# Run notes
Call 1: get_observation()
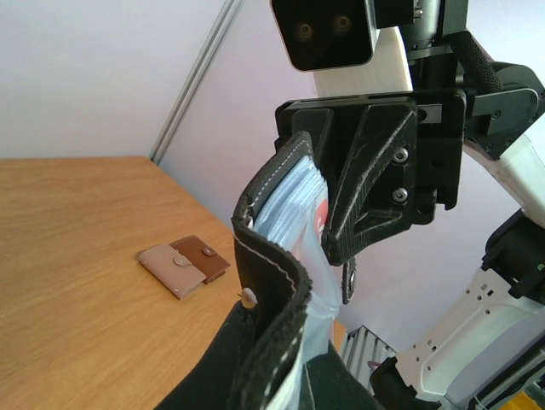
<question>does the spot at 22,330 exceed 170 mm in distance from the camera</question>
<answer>Yes.</answer>
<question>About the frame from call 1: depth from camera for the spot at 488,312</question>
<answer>Roughly 411 mm.</answer>
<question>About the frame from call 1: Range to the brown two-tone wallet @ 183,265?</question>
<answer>Roughly 607 mm.</answer>
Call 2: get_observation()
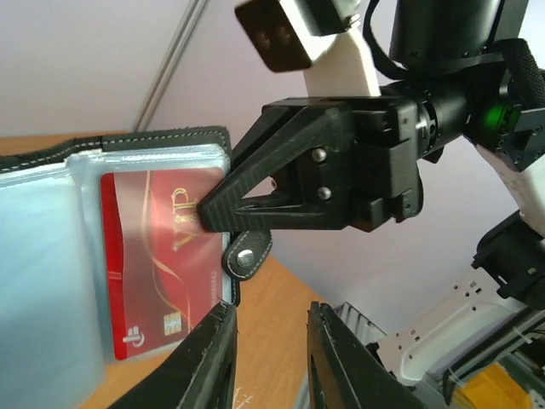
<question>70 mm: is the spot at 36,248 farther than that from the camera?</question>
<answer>Yes.</answer>
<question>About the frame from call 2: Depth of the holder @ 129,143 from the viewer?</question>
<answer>Roughly 140 mm.</answer>
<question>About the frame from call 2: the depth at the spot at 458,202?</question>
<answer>Roughly 702 mm.</answer>
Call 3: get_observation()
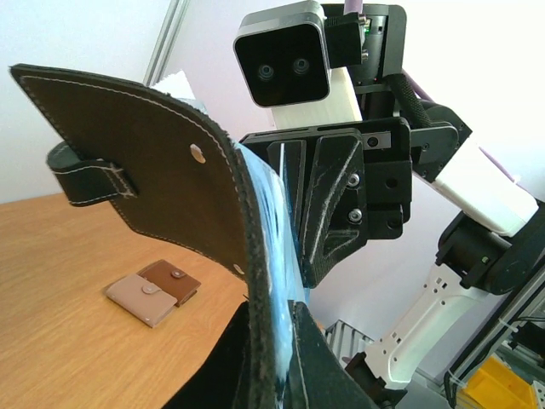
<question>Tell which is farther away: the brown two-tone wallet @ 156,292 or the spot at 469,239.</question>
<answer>The brown two-tone wallet @ 156,292.</answer>
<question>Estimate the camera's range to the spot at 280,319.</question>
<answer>Roughly 70 mm.</answer>
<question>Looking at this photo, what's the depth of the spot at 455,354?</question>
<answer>Roughly 778 mm.</answer>
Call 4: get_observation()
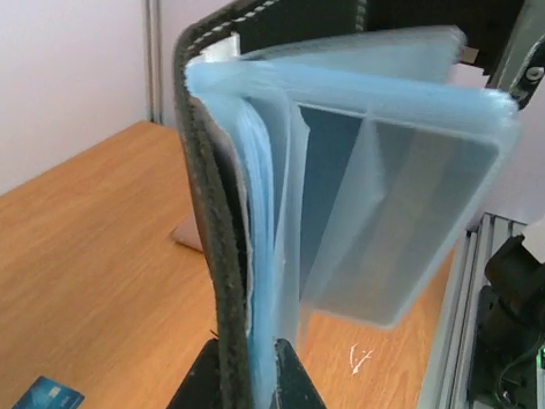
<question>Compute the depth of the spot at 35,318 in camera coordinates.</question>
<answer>Roughly 539 mm.</answer>
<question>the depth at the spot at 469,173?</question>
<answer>Roughly 103 mm.</answer>
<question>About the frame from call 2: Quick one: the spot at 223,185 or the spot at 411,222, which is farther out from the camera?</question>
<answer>The spot at 411,222.</answer>
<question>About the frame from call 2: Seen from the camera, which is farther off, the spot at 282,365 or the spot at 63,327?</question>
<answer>The spot at 282,365.</answer>
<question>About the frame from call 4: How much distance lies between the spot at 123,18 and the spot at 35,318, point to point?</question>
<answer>Roughly 597 mm.</answer>
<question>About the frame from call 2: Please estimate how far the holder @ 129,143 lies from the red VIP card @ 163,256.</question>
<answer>Roughly 52 mm.</answer>
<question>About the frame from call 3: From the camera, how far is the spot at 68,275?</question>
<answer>Roughly 590 mm.</answer>
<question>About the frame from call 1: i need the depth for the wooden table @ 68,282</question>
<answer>Roughly 469 mm.</answer>
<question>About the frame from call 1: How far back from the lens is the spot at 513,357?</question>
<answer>Roughly 708 mm.</answer>
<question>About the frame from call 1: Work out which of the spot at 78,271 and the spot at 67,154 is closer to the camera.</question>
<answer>The spot at 78,271.</answer>
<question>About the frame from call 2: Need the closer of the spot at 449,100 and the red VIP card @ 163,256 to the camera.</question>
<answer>The red VIP card @ 163,256.</answer>
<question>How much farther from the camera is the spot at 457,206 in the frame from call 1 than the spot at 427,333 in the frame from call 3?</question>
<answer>248 mm.</answer>
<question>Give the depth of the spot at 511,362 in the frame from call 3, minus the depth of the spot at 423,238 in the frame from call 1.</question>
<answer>314 mm.</answer>
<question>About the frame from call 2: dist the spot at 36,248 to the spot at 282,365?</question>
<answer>Roughly 531 mm.</answer>
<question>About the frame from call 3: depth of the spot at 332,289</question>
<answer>Roughly 846 mm.</answer>
